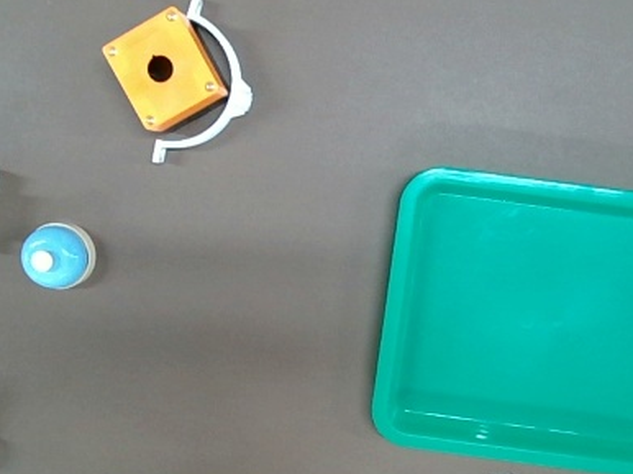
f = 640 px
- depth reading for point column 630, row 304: 0.581 meters
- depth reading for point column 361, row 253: 0.599 meters
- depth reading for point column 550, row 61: 0.563 meters
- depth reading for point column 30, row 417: 0.647 meters
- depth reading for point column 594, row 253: 0.578 meters
